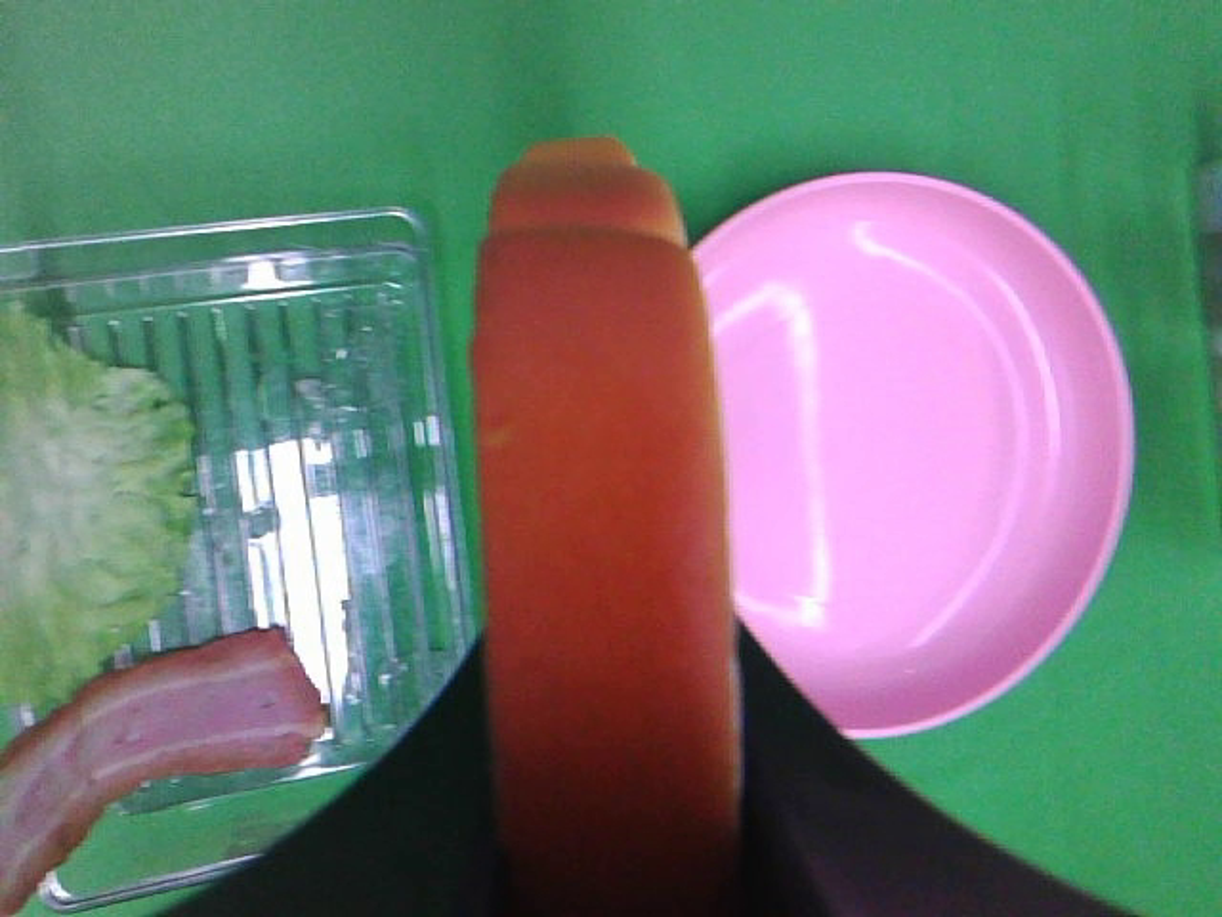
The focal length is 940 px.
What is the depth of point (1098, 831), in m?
0.41
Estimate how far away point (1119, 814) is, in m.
0.41
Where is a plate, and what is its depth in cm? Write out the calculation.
Location: (927, 405)
Endpoints: (895, 174), (958, 715)
Size in pixels = sqrt((958 - 895)^2 + (715 - 174)^2) = 545 px
Real size ≈ 20.2 cm
Distance from the camera = focal length * real size / size in pixels = 940 * 20.2 / 545 = 34.8 cm
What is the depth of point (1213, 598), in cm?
41.7
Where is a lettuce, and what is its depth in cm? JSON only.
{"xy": [96, 434], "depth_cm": 31.5}
